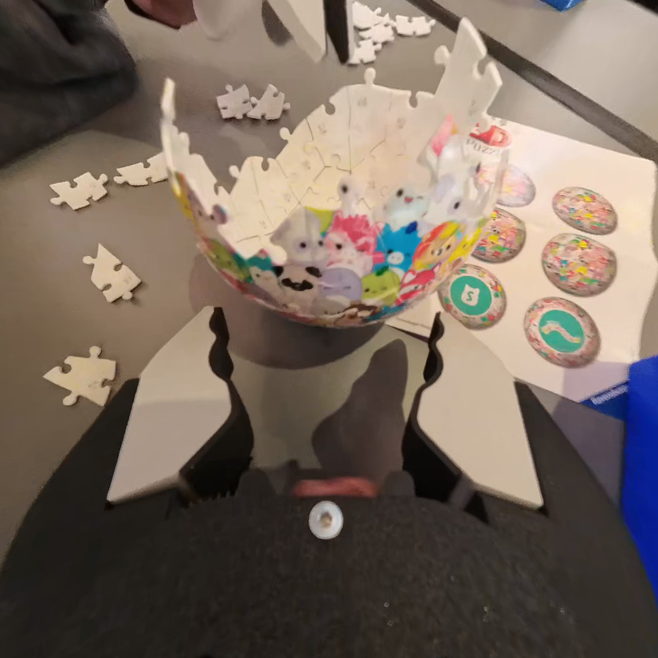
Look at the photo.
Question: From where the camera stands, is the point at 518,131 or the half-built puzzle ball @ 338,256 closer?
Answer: The half-built puzzle ball @ 338,256

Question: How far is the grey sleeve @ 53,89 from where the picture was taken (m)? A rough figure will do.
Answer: 0.20 m

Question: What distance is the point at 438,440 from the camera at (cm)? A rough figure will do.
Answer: 7 cm

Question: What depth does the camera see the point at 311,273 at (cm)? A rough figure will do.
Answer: 8 cm

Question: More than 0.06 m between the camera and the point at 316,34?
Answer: Yes

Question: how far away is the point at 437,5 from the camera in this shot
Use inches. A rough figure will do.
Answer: 11 in

